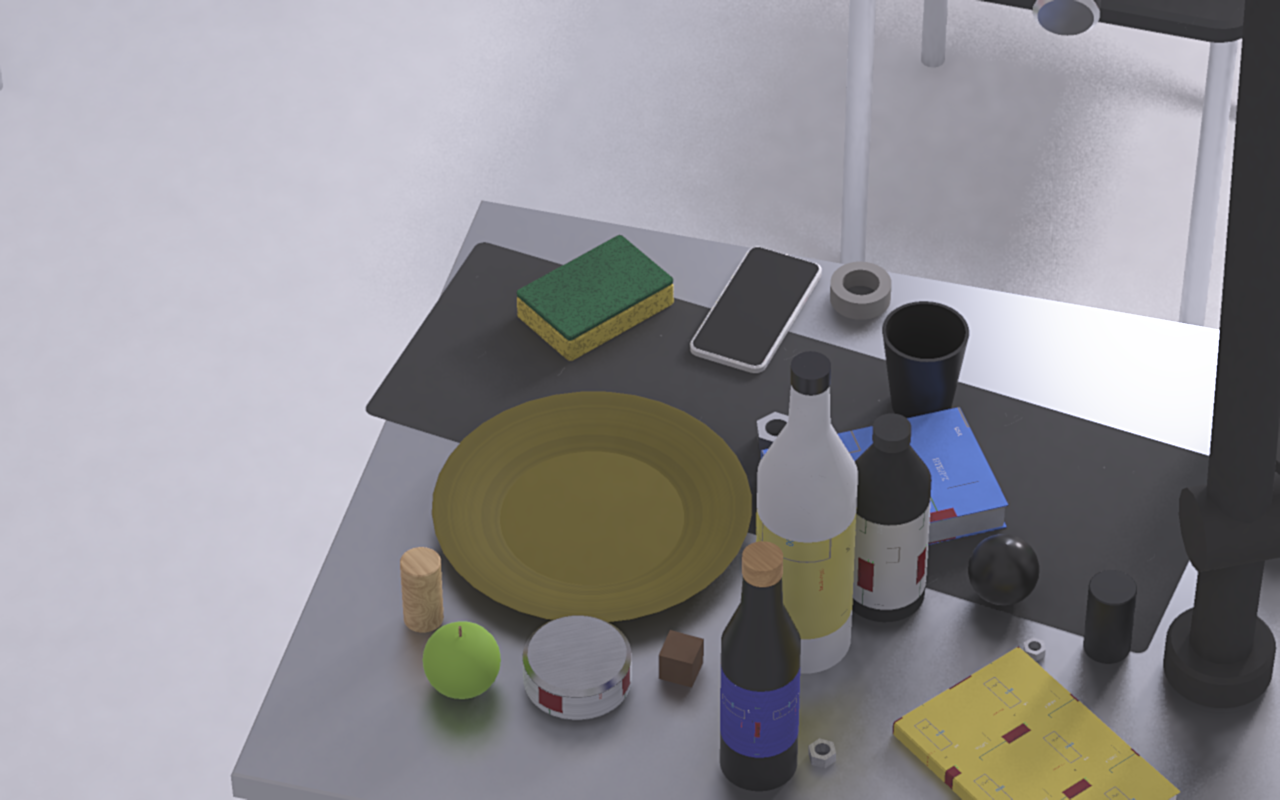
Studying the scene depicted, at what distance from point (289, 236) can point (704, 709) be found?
5.234 ft

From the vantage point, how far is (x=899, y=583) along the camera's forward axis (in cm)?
336.7

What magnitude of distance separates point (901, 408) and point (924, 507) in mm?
234

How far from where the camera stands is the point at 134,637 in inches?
172.45

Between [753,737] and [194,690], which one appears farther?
[194,690]

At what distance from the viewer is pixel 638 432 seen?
3534 millimetres

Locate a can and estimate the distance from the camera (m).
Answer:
(577,667), 3.319 m

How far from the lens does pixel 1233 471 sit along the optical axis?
3178 mm

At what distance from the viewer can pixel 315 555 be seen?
4.460 m

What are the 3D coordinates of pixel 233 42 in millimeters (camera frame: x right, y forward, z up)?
(-479, 5047, 421)

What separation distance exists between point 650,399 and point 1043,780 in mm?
505

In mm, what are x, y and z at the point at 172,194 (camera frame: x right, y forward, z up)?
(-530, 4858, 233)

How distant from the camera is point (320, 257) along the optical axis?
15.691 feet

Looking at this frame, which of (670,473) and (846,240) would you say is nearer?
(670,473)

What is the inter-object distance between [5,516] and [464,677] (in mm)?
1311

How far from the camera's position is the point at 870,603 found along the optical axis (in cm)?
338.5

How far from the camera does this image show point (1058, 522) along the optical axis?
3474mm

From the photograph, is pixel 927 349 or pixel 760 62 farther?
pixel 760 62
